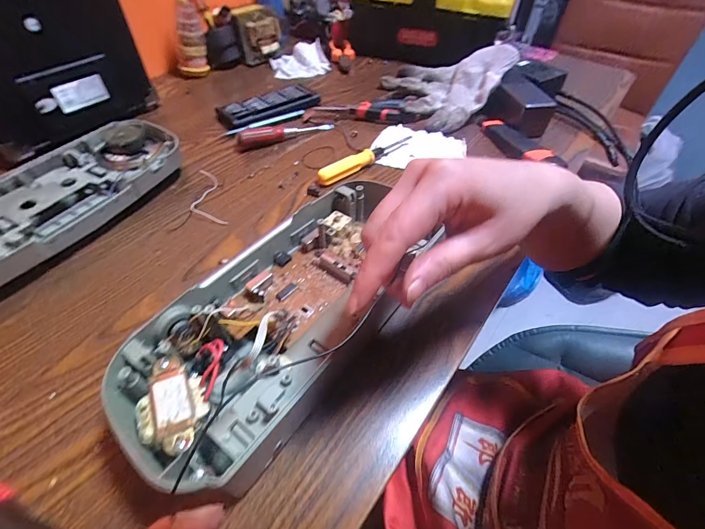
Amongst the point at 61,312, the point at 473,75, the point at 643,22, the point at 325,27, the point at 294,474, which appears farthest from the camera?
the point at 643,22

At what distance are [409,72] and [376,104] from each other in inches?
5.37

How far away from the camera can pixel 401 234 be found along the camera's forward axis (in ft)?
0.52

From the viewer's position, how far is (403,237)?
0.522ft

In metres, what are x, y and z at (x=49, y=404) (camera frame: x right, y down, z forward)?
(-0.217, 0.100, 0.250)

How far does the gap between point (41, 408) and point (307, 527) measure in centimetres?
20.5

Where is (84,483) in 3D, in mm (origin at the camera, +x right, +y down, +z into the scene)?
(-169, 138, 221)

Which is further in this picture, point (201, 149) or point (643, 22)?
point (643, 22)

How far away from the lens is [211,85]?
0.60 metres

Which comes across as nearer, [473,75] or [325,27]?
[473,75]

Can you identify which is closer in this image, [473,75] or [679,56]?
[473,75]

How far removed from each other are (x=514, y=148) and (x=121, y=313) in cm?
53.4

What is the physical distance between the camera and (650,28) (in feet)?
2.96

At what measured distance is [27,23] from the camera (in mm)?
384

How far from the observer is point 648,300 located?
0.31 metres

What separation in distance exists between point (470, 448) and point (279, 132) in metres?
0.47

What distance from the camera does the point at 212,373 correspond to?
23.2 cm

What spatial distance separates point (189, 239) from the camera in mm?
367

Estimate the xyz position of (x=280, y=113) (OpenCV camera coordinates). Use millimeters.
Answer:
(-109, -229, 532)

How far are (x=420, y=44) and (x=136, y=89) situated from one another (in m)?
0.49

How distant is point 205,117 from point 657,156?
1489 millimetres

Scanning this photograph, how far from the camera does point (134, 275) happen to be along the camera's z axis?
331mm

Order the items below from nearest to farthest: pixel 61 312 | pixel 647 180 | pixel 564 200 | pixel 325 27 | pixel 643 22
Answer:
pixel 564 200, pixel 61 312, pixel 325 27, pixel 643 22, pixel 647 180
